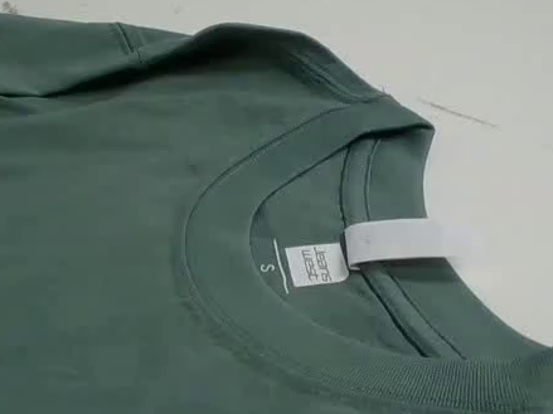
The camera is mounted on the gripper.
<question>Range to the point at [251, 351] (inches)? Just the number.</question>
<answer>14.3</answer>
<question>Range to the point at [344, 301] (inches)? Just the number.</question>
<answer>15.2</answer>
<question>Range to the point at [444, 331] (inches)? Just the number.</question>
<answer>14.6</answer>
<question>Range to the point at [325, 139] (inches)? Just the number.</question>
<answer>18.8</answer>
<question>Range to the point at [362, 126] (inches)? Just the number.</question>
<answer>19.0</answer>
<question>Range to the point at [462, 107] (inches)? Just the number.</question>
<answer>19.8</answer>
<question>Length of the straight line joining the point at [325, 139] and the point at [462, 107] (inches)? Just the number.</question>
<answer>2.6</answer>
